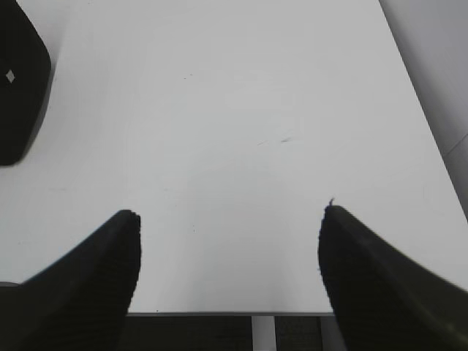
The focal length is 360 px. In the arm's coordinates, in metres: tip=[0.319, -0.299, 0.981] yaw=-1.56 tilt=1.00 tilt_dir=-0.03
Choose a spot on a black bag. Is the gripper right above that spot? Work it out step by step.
Black bag: at (22, 88)
Spot straight below the gripper: (212, 332)
Offset right in the picture ~ -0.204 m
Offset up in the picture ~ 0.229 m
Picture right, in the arm's axes = (cos(yaw), sin(yaw)) = (cos(-1.56), sin(-1.56)) = (0.011, -1.000)
Picture up, in the arm's axes = (-sin(yaw), cos(yaw)) = (1.000, 0.011)
Move = offset right * picture right + offset up * picture up = -0.204 * (0.011, -1.000) + 0.229 * (1.000, 0.011) = (0.227, 0.207) m
Goal = tip + move = (0.319, -0.299) + (0.227, 0.207) = (0.546, -0.092) m
Length of the move = sqrt(0.227**2 + 0.207**2) = 0.307 m
Lined up (within 0.02 m)? 0.307 >= 0.02, so no
